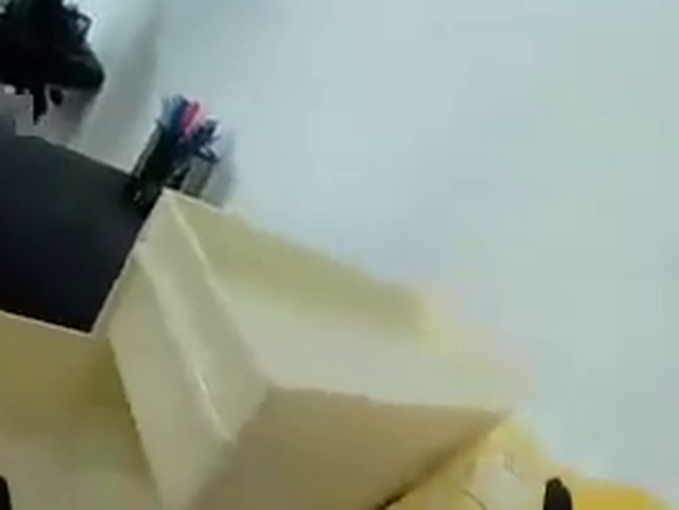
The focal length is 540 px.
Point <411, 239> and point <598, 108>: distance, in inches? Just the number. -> 7.2
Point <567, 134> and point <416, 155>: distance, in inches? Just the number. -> 5.5
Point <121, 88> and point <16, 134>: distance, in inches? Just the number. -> 21.6
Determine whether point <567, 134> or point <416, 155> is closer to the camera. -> point <567, 134>
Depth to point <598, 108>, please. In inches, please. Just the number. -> 13.8
